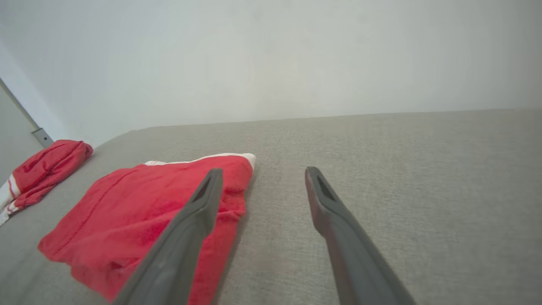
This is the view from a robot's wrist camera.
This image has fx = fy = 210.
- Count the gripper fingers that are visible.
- Two
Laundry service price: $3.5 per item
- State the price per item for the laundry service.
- $3.5
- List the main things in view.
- Red fabric pieces, grey surface, pale wall, gripper fingers
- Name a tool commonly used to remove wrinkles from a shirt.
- An iron
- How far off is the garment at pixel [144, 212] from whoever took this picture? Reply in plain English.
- Depth: 0.173 m.
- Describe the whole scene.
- Two pieces of red fabric with white parts lie on a flat grey surface, one in front on the left and another at the far left edge. A plain pale wall rises behind the surface. Two dark gripper fingers reach in from the bottom of the view.
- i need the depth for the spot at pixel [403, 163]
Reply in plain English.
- Looks like 0.225 m.
